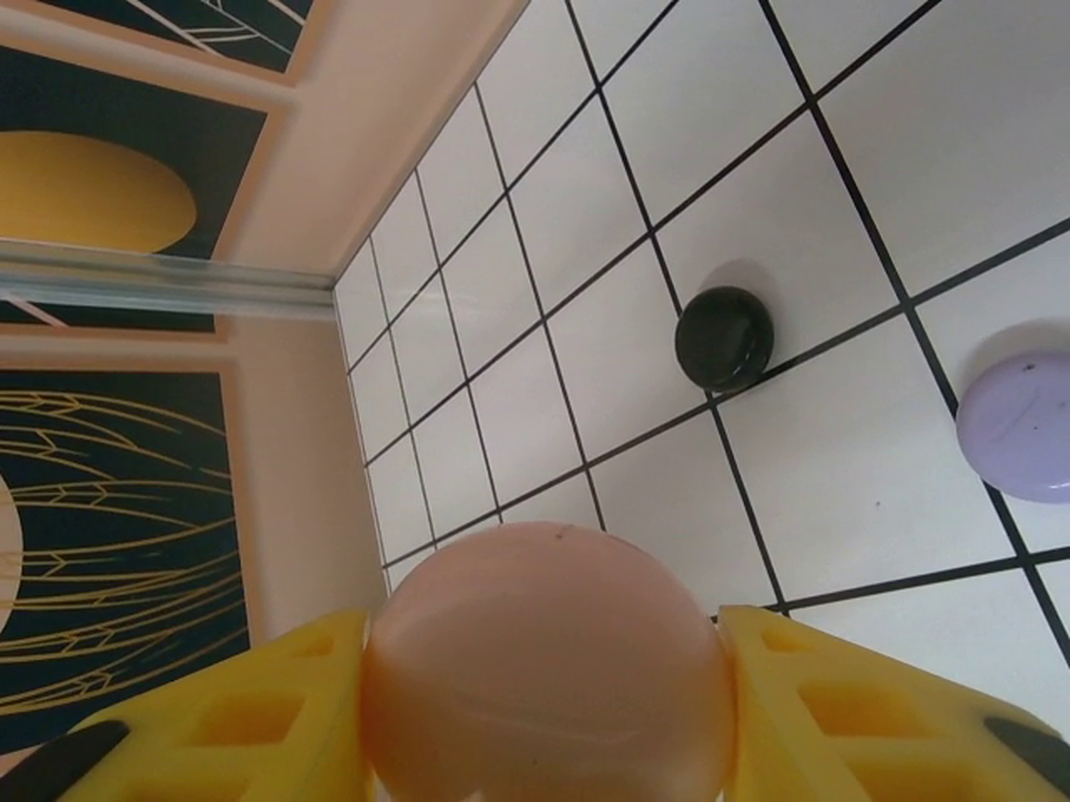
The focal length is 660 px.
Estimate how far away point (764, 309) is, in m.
0.29
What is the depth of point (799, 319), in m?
0.29
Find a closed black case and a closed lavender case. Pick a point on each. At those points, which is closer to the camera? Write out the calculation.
Closed black case: at (724, 340), depth ≈ 29.9 cm
Closed lavender case: at (1024, 423), depth ≈ 20.9 cm
Comparison: 20.9 < 29.9
Closer to the camera: closed lavender case
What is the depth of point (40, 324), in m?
0.60
